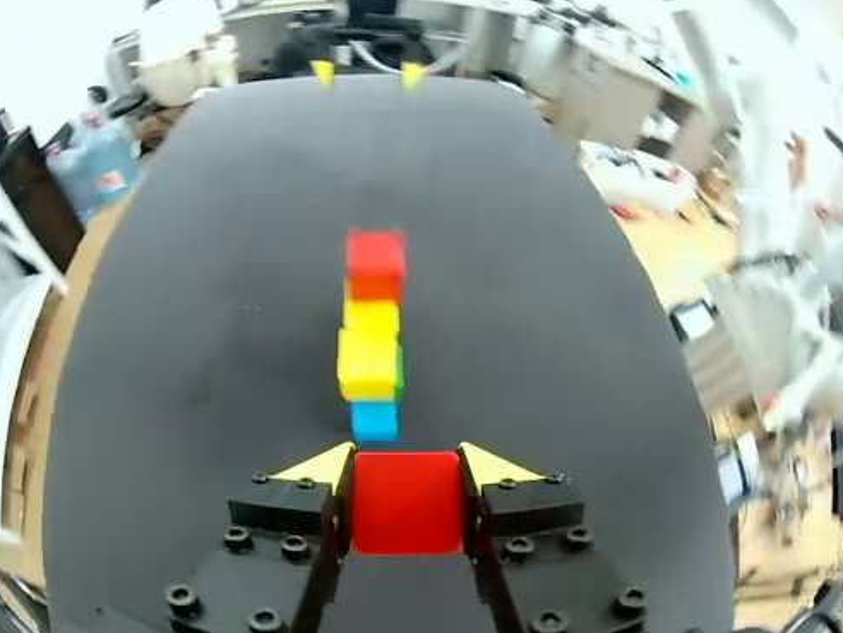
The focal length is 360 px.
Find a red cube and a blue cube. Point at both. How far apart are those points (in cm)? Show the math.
Red cube: at (376, 253), depth ≈ 20.0 cm
Blue cube: at (372, 415), depth ≈ 23.7 cm
Gap in the image plane ≈ 10.3 cm
Depth gap = 23.7 - 20.0 = 3.7 cm
Total distance = √(gap in the image plane² + depth gap²) = √(10.3² + 3.7²) = 10.9 cm
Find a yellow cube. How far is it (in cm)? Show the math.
Pixel: (364, 362)
Edge pixels: (368, 333), (368, 398)
Apparent span = 398 - 333 = 65 px
Physical span ≈ 3.7 cm
Depth = focal length × physical span / apparent span = 360 × 3.7 / 65 = 20.5 cm
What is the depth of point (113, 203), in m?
1.478
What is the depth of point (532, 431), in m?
0.271
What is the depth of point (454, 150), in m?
0.479
